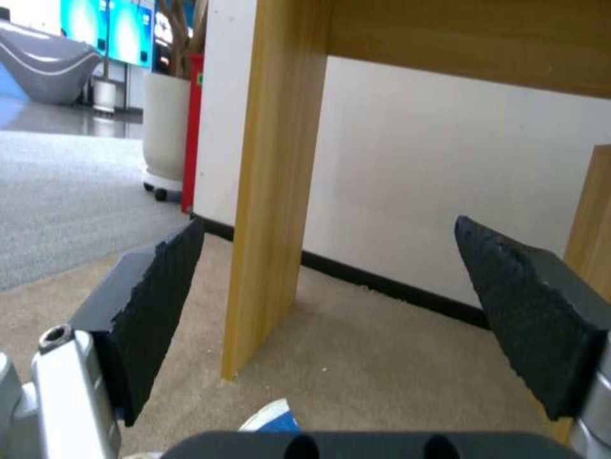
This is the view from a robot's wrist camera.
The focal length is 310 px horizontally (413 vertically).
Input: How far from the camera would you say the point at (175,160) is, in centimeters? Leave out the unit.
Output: 165.0
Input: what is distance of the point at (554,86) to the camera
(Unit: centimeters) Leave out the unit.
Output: 70.4
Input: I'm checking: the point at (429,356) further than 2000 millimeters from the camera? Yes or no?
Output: No
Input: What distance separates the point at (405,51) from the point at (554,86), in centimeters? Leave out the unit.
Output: 34.4
